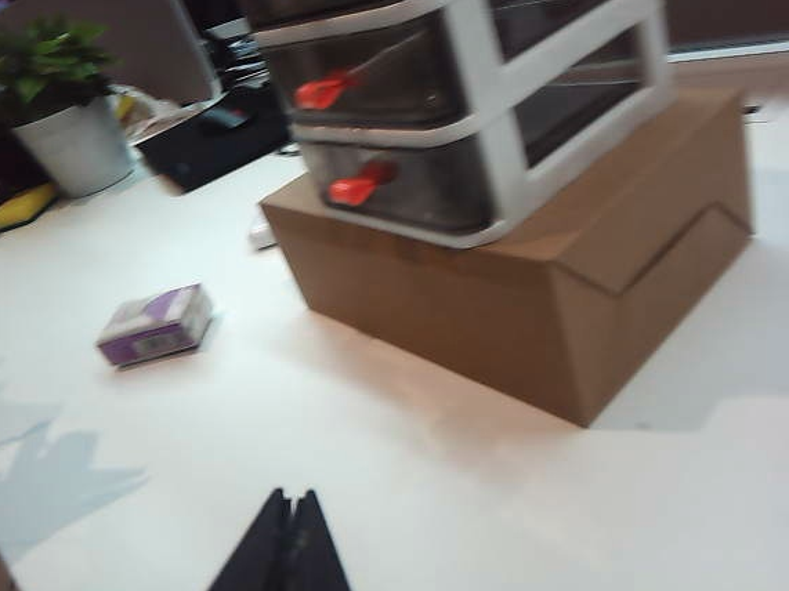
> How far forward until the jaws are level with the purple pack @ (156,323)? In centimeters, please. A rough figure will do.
31 cm.
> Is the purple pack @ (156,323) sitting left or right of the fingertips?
Left.
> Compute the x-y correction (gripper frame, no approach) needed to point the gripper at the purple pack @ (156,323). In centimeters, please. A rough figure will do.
Left 14 cm, then down 19 cm.
